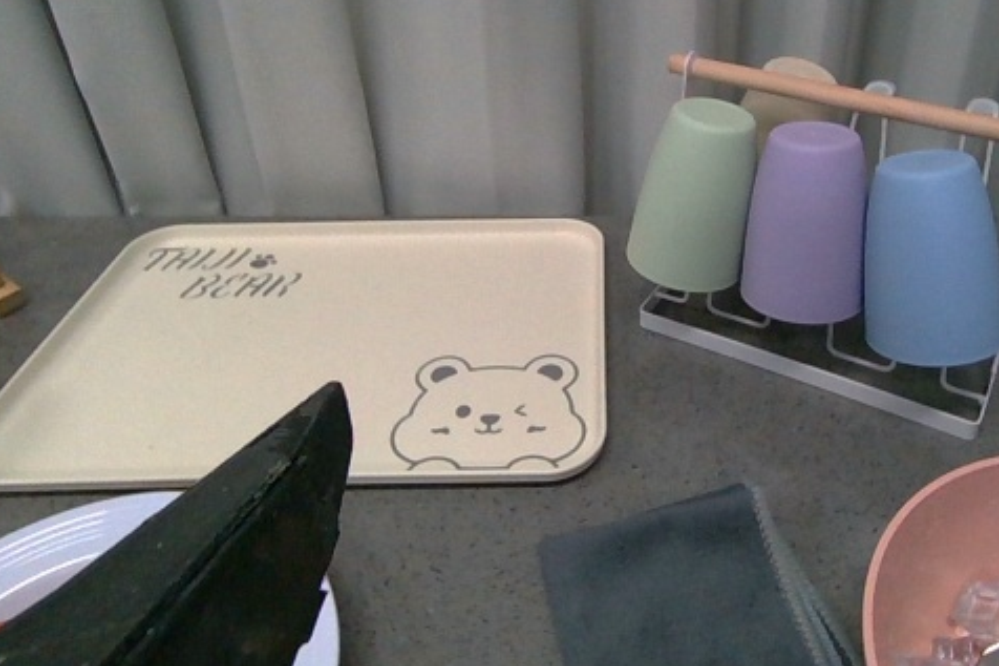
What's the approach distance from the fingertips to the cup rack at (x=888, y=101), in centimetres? roughly 39.1 cm
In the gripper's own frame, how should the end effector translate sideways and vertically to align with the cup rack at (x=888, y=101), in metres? 0.156 m to the right, 0.122 m down
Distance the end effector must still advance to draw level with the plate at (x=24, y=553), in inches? roughly 7.5 in
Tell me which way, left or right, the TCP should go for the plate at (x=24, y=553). left
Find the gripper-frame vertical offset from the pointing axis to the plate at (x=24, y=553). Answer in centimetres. 27.4 cm down
